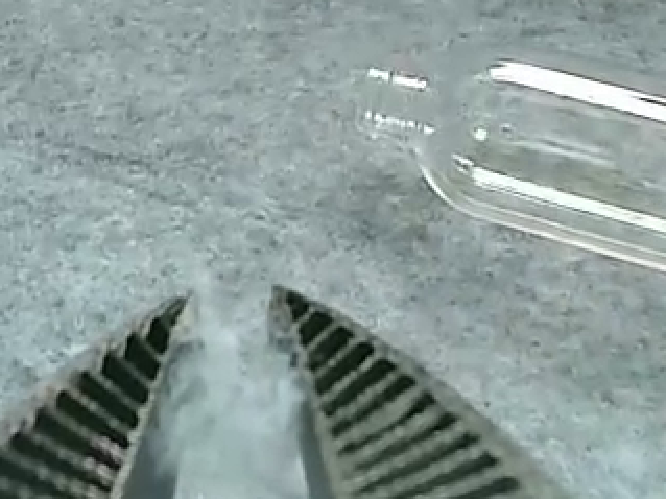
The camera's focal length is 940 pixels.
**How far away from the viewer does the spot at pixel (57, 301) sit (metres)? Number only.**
0.219

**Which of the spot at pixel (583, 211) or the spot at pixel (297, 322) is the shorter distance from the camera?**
spot at pixel (297, 322)

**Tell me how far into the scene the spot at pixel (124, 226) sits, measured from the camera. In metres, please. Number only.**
0.231

